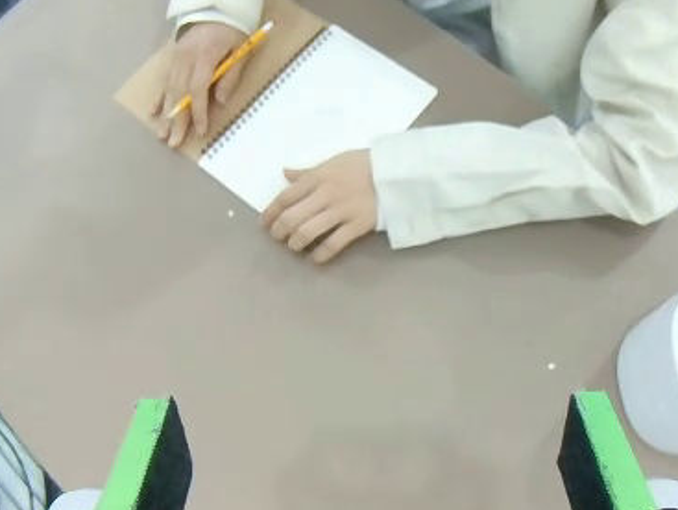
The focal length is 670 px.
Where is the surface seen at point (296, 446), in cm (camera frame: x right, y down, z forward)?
(-3.9, 16.3, 56.3)

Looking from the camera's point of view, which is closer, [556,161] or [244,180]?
[556,161]

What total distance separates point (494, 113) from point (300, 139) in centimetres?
19.4

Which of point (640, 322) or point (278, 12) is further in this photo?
point (278, 12)

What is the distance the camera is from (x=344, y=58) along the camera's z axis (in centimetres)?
68.0

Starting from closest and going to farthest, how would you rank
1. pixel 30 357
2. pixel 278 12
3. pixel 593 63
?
pixel 593 63
pixel 30 357
pixel 278 12

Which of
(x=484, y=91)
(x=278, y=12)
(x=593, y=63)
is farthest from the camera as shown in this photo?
(x=278, y=12)

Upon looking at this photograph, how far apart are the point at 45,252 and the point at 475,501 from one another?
0.475 metres

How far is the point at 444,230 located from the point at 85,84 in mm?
429

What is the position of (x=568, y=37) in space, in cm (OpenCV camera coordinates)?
(22.1, -21.5, 61.1)

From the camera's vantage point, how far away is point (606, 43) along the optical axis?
530mm

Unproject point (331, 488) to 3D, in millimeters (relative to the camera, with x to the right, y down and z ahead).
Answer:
(-10, 198, 549)

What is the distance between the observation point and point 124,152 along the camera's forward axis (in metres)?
0.669

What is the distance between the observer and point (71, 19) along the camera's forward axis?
28.99 inches

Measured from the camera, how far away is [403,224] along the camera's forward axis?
1.912 ft

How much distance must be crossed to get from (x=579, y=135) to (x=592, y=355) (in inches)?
7.81

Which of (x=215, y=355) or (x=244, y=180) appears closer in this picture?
(x=215, y=355)

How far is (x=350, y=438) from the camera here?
1.843 feet

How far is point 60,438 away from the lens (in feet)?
1.908

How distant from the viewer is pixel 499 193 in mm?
563

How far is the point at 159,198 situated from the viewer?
2.127 ft

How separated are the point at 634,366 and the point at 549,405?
85 mm

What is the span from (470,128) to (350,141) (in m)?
0.124
